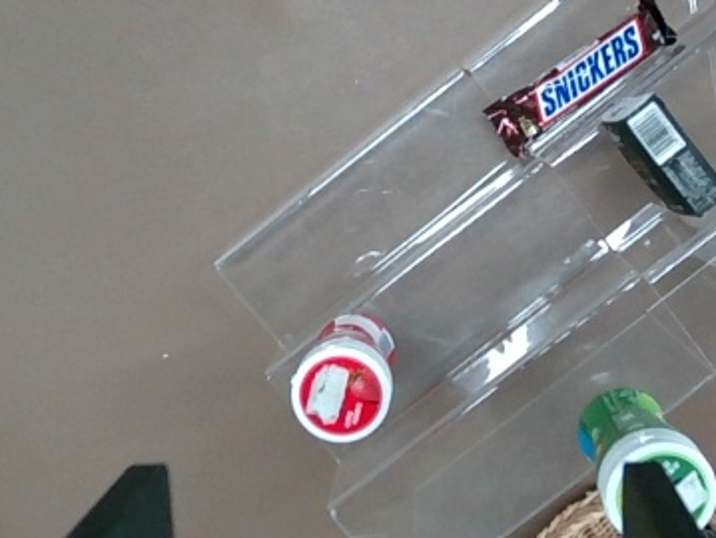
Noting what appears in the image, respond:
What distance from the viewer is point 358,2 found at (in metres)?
0.567

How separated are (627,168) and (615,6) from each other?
11.9 centimetres

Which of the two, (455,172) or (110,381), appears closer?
(455,172)

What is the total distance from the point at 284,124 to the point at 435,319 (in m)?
0.185

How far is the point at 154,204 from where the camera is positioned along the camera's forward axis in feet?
1.985

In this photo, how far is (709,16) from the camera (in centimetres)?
52.3

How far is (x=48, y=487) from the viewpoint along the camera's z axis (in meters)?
0.655

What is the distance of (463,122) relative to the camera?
0.569 meters

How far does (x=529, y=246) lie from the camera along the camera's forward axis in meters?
0.583

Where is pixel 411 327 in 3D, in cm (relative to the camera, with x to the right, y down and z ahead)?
(4.1, 4.4, 60.6)

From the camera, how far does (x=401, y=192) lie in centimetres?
58.2

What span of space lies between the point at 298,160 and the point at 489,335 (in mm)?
194

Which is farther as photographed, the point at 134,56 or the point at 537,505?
the point at 134,56

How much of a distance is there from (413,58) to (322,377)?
0.258 metres

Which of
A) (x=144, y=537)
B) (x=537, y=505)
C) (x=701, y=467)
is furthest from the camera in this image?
(x=537, y=505)

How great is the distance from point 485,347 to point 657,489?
470mm

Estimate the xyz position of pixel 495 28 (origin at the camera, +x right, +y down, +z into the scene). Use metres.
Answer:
(0.099, -0.175, 0.558)

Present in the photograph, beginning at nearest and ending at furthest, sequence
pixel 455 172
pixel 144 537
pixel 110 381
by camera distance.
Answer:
pixel 144 537
pixel 455 172
pixel 110 381

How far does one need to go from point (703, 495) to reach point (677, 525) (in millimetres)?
268

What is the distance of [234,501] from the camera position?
641 mm

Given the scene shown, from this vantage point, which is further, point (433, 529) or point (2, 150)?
point (2, 150)

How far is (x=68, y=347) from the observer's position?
2.074 feet

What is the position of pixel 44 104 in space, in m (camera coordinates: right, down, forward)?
(-0.225, -0.121, 0.599)
